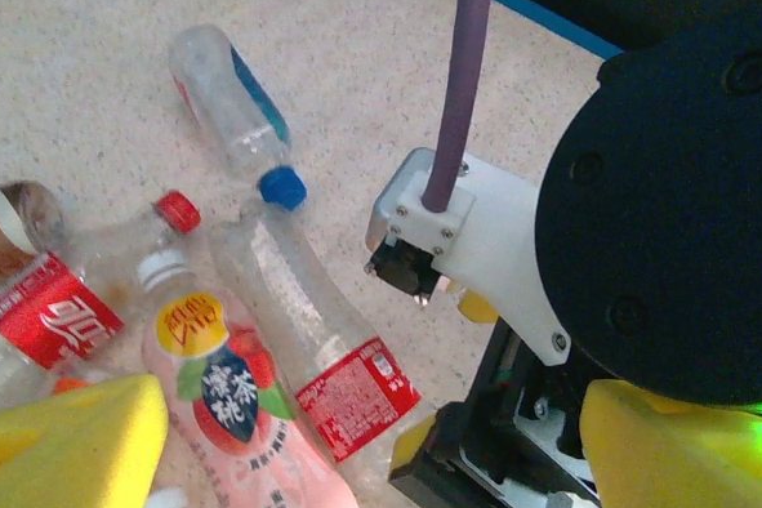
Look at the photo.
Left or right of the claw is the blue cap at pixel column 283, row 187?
From what I can see, left.

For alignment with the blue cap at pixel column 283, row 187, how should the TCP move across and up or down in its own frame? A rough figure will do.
The in-plane displacement from the gripper axis to the blue cap at pixel column 283, row 187 amounts to 6 cm to the left and 7 cm down.

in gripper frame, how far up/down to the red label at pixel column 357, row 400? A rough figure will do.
The TCP, moving up or down in gripper coordinates to center on the red label at pixel column 357, row 400, needs to go 14 cm down.

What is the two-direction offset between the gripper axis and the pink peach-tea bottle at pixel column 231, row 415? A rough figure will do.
Move the gripper 7 cm to the left and 13 cm down.

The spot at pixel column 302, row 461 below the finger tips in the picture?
Yes.

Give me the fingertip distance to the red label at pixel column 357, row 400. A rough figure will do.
That's about 19 cm.

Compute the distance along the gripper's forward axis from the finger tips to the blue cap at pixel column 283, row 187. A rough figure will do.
Roughly 26 cm.

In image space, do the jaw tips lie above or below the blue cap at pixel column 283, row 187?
The jaw tips appear below the blue cap at pixel column 283, row 187 in the 2D image.

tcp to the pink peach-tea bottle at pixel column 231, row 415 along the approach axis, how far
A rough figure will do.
About 12 cm, forward only.

